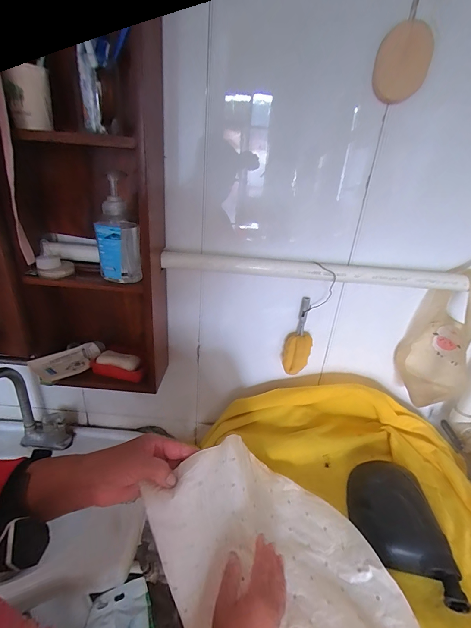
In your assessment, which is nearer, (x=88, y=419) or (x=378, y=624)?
(x=378, y=624)

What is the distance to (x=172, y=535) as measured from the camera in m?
0.34

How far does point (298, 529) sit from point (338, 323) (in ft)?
1.33

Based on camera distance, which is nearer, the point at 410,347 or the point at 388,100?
the point at 388,100

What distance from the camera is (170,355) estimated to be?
0.76 metres

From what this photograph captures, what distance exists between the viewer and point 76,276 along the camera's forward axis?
56.5cm

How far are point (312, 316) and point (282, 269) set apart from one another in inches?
5.69

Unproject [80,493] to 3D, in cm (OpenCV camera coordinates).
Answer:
(-17.2, 19.9, 34.1)

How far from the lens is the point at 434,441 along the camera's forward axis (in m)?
0.68

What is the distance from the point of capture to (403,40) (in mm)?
451

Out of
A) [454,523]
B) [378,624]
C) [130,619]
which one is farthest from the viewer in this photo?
[130,619]

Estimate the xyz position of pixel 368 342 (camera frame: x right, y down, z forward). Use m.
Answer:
(0.307, 0.066, 0.712)

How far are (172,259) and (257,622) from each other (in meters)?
0.54

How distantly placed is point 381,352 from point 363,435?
0.630 feet

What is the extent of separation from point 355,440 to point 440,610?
274 millimetres

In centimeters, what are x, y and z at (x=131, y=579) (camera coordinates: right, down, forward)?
(-36.7, 94.1, 109.0)

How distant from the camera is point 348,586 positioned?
17.62 inches

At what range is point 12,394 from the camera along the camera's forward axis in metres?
0.84

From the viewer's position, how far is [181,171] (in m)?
0.72

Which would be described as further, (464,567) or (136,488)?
(464,567)

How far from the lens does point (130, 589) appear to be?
107.6 cm

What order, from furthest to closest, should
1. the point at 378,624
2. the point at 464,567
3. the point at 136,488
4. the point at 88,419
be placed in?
the point at 88,419
the point at 464,567
the point at 378,624
the point at 136,488

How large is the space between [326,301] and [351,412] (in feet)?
0.88
